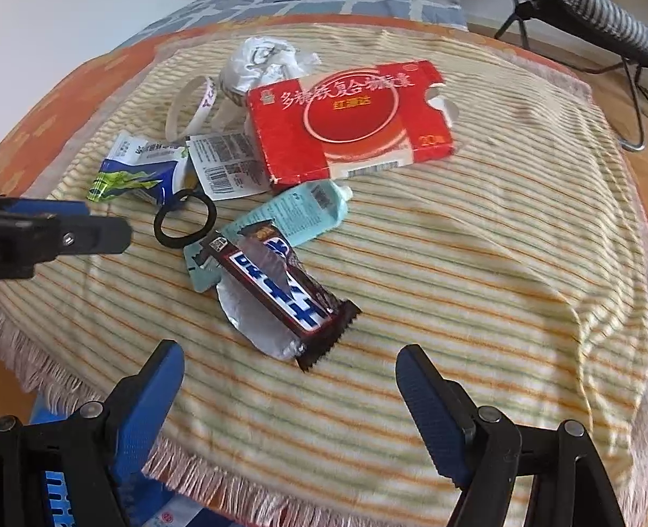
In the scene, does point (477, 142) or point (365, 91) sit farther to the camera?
point (477, 142)

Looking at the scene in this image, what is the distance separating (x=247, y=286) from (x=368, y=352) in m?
0.07

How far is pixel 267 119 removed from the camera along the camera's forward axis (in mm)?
202

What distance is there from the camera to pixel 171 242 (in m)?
0.20

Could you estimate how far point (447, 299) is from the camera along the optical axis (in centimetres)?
16.9

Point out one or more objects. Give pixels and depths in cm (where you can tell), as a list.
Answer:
- teal tube [306,209]: 19.4 cm
- torn chocolate wrapper [278,295]: 15.6 cm
- black hair tie [183,220]
- red box [349,119]: 20.6 cm

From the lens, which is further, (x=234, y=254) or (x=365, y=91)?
(x=365, y=91)

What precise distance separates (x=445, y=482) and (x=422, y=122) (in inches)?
8.65

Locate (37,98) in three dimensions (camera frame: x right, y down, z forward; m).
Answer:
(-0.759, -0.449, 0.546)

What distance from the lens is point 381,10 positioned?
1.718ft

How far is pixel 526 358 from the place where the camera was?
0.484ft

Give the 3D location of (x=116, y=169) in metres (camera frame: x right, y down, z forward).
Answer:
(-0.169, -0.078, 0.224)

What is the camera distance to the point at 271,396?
0.495ft

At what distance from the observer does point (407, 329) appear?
16.3cm

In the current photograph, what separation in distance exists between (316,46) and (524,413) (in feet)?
1.36

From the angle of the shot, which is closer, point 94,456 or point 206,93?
point 94,456

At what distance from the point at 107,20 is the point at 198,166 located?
100.3 cm

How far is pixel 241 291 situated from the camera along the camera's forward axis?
0.16 meters
